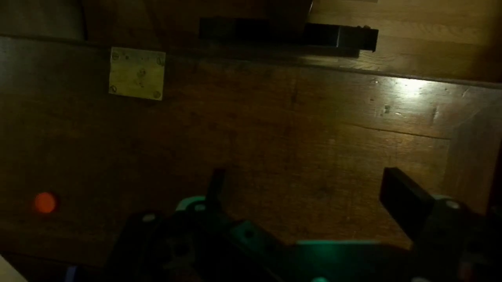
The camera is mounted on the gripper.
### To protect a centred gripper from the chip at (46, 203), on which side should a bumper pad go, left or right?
left

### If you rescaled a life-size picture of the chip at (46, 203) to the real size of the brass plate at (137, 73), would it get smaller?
no

